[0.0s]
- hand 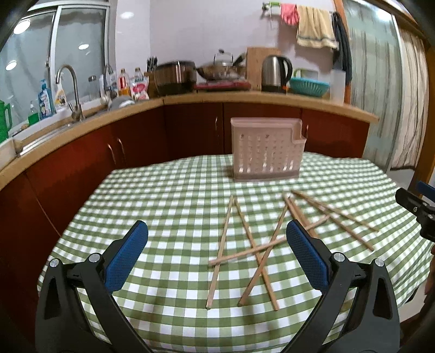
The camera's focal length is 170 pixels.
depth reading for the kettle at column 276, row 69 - 73.9 cm
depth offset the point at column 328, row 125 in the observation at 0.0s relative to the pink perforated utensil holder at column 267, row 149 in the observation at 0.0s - 24.1 cm
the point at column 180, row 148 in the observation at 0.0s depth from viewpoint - 97.5 cm
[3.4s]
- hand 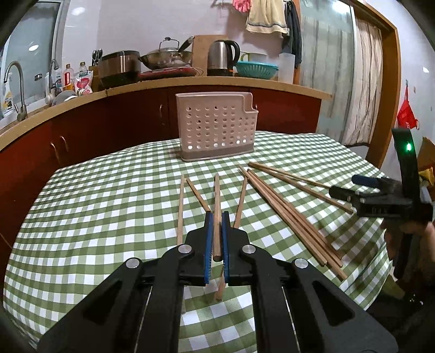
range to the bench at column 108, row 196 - 26.1 cm
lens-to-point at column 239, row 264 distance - 7.2 cm
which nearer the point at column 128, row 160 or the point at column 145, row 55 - the point at column 128, row 160
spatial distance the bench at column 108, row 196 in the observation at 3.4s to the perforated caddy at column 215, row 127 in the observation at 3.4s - 25.7 cm
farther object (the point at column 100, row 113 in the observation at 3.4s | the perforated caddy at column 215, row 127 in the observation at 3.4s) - the point at column 100, row 113 in the observation at 3.4s
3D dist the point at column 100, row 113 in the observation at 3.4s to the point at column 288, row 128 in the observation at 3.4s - 93.7 cm
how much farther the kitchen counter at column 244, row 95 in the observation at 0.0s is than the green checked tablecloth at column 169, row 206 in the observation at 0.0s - 33.6 cm
